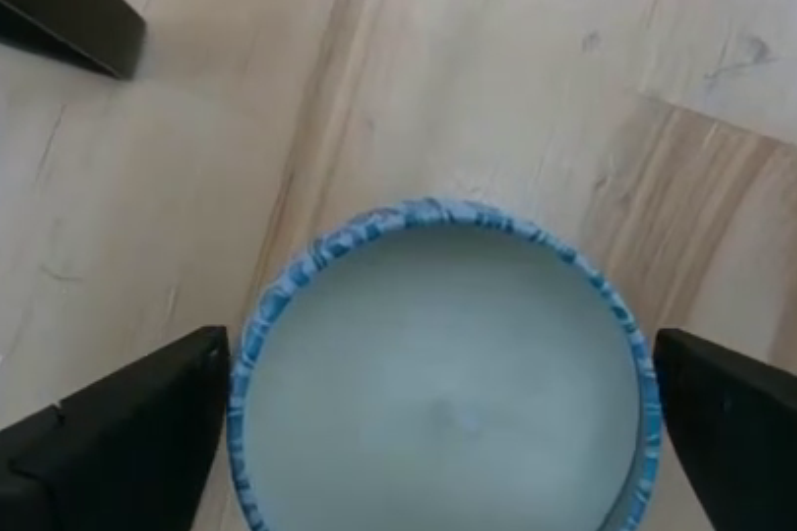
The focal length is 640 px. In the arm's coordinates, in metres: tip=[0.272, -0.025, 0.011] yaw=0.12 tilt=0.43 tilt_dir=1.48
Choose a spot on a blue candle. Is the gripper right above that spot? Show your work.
Blue candle: pixel (441, 398)
Going straight down, the gripper lands at: (447, 355)
Offset right in the picture: about -0.004 m
Offset up in the picture: about -0.005 m
Picture right, in the arm's axes = (cos(yaw), sin(yaw)) = (cos(0.12), sin(0.12)) = (0.993, 0.120)
Picture up, in the arm's axes = (-sin(yaw), cos(yaw)) = (-0.120, 0.993)
Move = offset right * picture right + offset up * picture up = -0.004 * (0.993, 0.120) + (-0.005) * (-0.120, 0.993) = (-0.003, -0.005) m
New position = tip + move = (0.272, -0.025) + (-0.003, -0.005) = (0.269, -0.030) m
Length of the move = sqrt((-0.003)^2 + (-0.005)^2) = 0.006 m
Lined up (within 0.02 m)? 0.006 < 0.02, so yes
